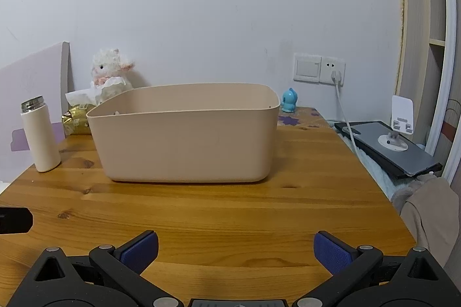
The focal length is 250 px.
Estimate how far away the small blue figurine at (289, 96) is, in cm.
73.0
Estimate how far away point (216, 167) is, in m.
0.336
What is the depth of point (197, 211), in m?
0.312
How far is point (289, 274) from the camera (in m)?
0.228
